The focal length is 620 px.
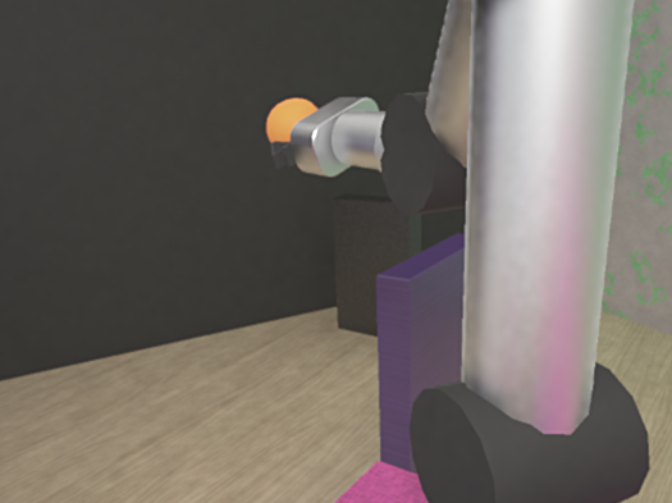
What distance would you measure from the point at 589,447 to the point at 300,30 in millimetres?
2686

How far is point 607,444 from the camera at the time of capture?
1.199ft

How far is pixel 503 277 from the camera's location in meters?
0.34

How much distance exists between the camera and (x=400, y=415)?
1.43m

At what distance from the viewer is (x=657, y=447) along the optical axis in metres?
1.88

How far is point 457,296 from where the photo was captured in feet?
5.10

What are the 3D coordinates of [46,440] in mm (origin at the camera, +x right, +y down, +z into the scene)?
(-989, 649, 2038)

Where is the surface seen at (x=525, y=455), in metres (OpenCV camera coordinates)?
(0.108, 0.117, 0.349)

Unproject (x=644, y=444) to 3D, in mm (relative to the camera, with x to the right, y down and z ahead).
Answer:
(188, 119, 376)

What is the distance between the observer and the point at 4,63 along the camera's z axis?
230.1 centimetres

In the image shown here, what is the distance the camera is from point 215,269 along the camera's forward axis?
112.01 inches

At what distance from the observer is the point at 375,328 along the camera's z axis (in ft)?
9.12

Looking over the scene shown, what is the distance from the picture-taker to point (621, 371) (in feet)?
7.77
